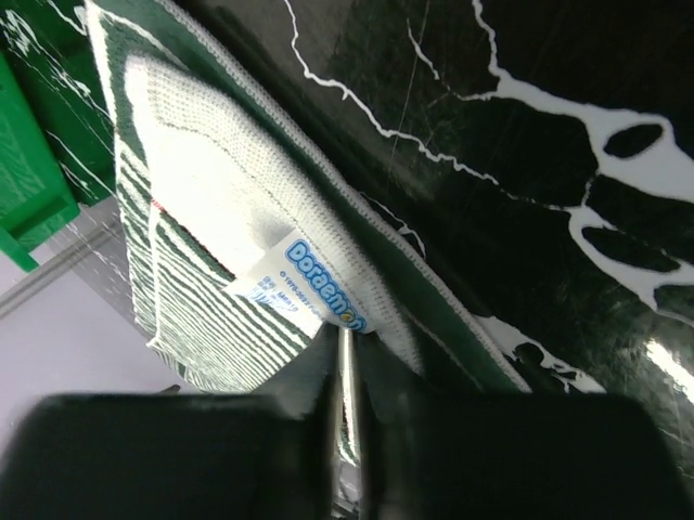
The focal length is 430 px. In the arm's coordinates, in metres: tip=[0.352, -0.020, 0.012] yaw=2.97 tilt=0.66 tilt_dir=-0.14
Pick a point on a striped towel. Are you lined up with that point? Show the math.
Striped towel: at (232, 341)
Going straight down, the gripper lands at: (354, 311)
Error right in the picture ~ -0.087 m
Error up in the picture ~ -0.104 m
Picture right, in the arm's axes = (cos(yaw), sin(yaw)) = (cos(2.97), sin(2.97)) = (-0.985, 0.171)
Picture up, in the arm's axes = (-sin(yaw), cos(yaw)) = (-0.171, -0.985)
Move = error right * picture right + error up * picture up = -0.087 * (-0.985, 0.171) + (-0.104) * (-0.171, -0.985) = (0.103, 0.088) m
Target = tip + move = (0.352, -0.020) + (0.103, 0.088) = (0.455, 0.068) m
Distance to move = sqrt(0.103**2 + 0.088**2) = 0.135 m
Lined up (within 0.02 m)? 0.135 >= 0.02, so no
